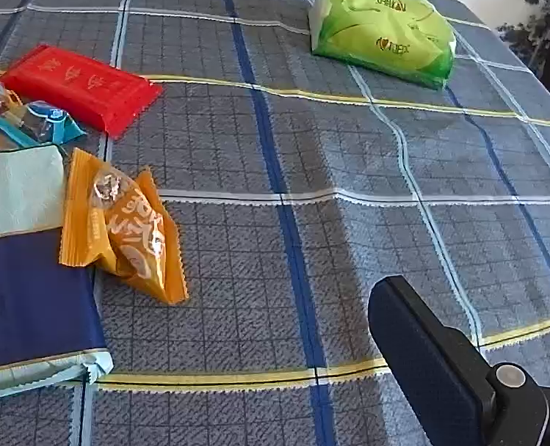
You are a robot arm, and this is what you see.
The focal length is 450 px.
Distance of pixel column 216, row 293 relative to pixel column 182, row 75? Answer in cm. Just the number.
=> 18
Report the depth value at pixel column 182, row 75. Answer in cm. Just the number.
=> 32
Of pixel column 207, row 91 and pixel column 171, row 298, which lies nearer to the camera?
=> pixel column 171, row 298
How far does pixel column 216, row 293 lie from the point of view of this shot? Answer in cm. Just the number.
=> 22
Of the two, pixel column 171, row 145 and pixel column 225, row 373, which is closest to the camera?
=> pixel column 225, row 373
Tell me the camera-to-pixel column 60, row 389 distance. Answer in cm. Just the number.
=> 17
